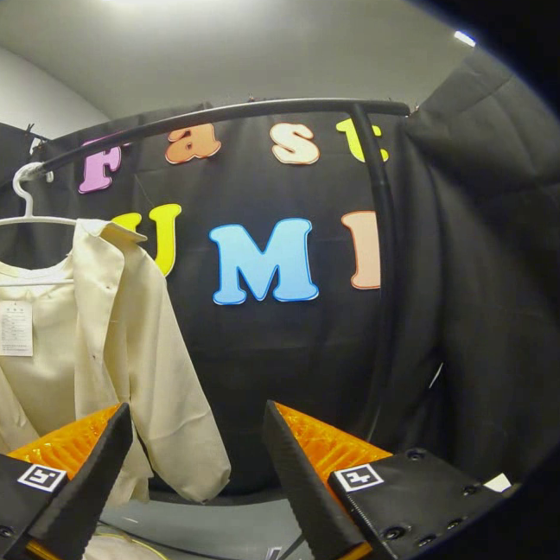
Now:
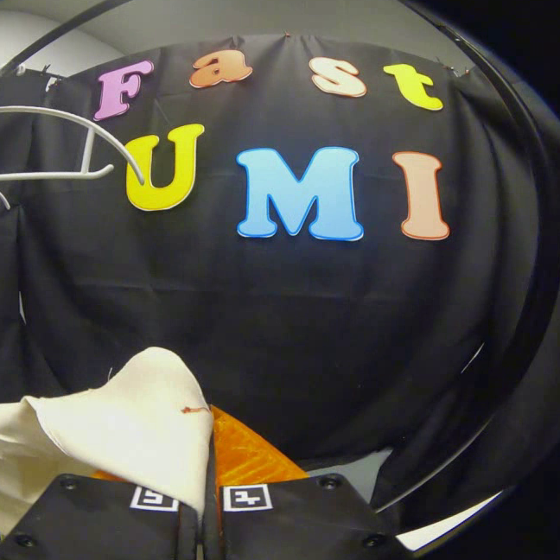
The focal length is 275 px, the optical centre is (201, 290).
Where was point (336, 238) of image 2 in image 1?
[296, 299]
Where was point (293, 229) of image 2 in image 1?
[260, 295]
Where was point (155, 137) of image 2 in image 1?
[137, 215]
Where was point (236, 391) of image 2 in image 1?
[226, 432]
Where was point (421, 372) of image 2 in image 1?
[387, 396]
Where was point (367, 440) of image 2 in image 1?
hidden
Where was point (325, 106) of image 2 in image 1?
[283, 177]
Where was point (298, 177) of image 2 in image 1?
[262, 249]
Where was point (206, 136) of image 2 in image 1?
[183, 215]
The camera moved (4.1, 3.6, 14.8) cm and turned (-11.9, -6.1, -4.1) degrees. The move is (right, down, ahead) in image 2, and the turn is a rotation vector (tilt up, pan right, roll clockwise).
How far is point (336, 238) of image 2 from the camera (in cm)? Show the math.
Same point in image 1: (296, 299)
Lens distortion: too large to triangulate
Estimated depth ≈ 64.7 cm
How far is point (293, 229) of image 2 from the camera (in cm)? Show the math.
Same point in image 1: (260, 295)
Lens distortion: too large to triangulate
Estimated depth ≈ 67.8 cm
